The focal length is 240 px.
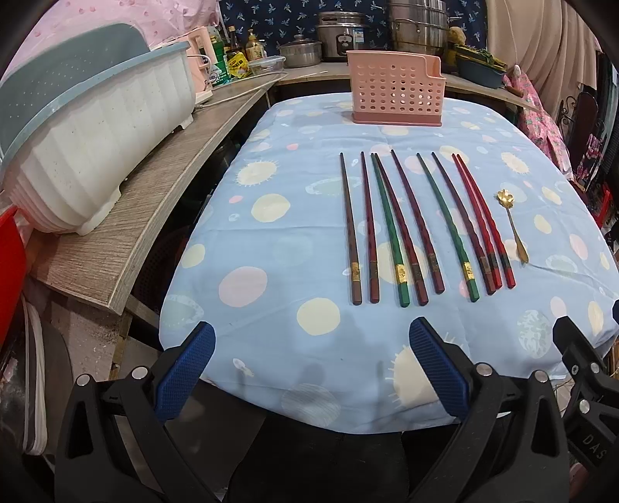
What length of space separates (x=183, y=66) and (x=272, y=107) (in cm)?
29.7

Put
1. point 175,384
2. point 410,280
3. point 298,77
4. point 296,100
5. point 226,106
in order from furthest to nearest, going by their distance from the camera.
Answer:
point 298,77 > point 296,100 > point 226,106 > point 410,280 > point 175,384

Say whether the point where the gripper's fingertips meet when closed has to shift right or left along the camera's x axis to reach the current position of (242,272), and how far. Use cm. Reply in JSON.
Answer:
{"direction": "left", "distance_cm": 6.7}

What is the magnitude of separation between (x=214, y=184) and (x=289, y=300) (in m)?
0.508

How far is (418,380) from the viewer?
0.146 metres

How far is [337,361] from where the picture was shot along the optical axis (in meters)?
0.167

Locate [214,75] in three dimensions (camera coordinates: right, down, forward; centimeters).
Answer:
(-36.0, -66.2, 66.5)

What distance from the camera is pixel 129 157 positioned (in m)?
0.245

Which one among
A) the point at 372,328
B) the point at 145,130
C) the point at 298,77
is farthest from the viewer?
the point at 298,77

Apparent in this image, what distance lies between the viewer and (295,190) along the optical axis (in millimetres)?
298

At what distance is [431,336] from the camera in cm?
8.8

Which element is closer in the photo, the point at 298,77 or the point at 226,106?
the point at 226,106

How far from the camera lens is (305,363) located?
169mm

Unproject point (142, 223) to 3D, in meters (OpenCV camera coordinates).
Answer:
(-0.177, -0.028, 0.205)

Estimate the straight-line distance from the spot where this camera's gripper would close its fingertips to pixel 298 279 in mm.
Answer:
88

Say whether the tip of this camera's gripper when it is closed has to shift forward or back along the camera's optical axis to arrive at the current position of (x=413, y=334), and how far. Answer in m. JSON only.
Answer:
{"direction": "back", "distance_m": 0.025}

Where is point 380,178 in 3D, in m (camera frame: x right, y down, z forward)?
(0.091, -0.094, 0.290)

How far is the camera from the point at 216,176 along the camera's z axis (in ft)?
1.941

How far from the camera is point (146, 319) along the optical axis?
244mm

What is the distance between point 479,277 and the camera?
0.612 feet

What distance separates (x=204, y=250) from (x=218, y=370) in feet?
0.459

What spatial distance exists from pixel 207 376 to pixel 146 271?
18.62 inches

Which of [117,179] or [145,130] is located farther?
[145,130]

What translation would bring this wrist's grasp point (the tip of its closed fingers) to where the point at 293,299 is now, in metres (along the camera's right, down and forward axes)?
(-0.015, 0.008, 0.075)

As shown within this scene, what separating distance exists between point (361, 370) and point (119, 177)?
1.207 ft

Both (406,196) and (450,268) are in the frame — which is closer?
(450,268)

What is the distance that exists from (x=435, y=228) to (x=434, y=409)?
17.9 cm
